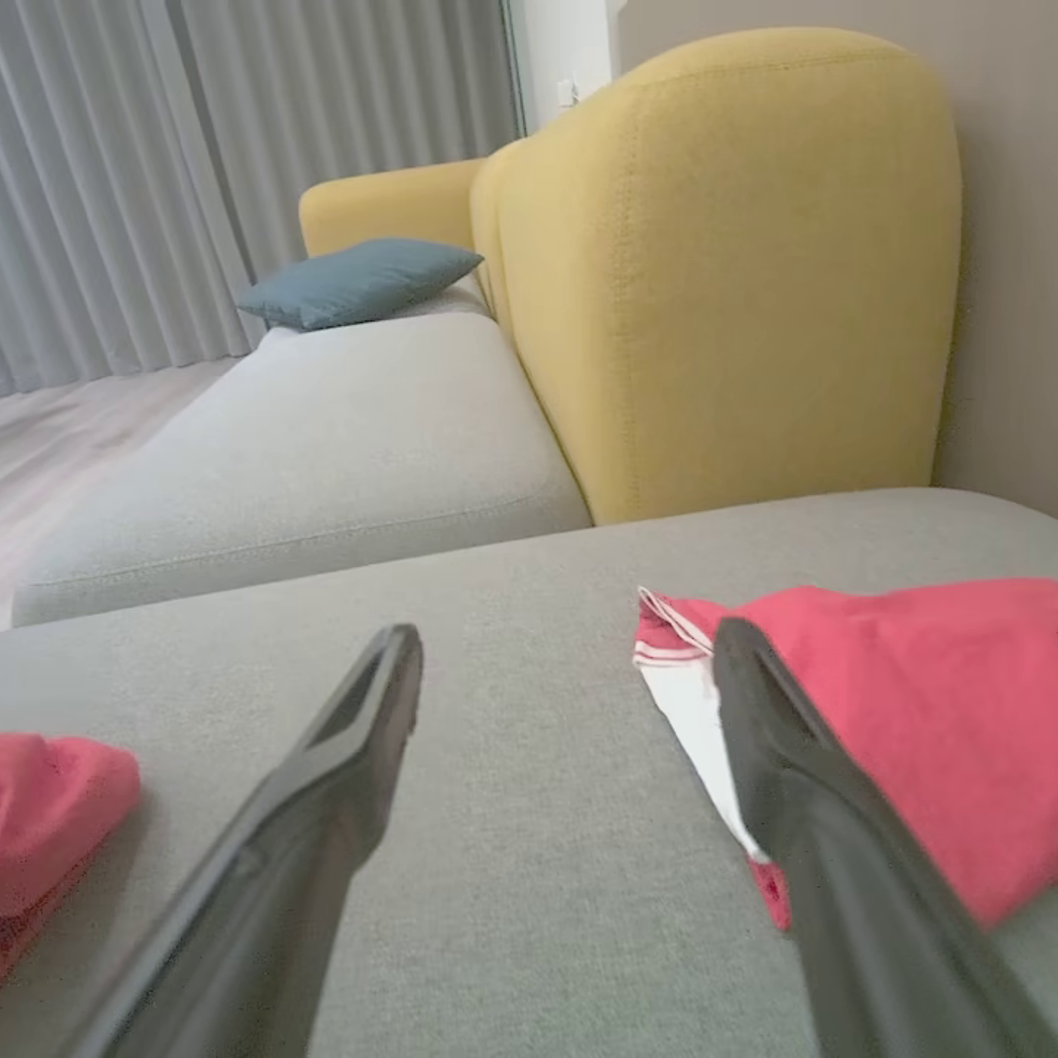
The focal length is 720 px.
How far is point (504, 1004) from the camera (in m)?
0.222
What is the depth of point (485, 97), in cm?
322.9
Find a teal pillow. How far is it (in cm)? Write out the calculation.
Position in the image: (376, 276)
Edge pixels: (256, 315), (468, 250)
Size in pixels = √((468 − 256)² + (315 − 250)²) = 222 px
Physical size ≈ 54.0 cm
Depth = focal length × physical size ÷ size in pixels = 720 × 54.0 ÷ 222 = 175.1 cm
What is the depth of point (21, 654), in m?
0.451
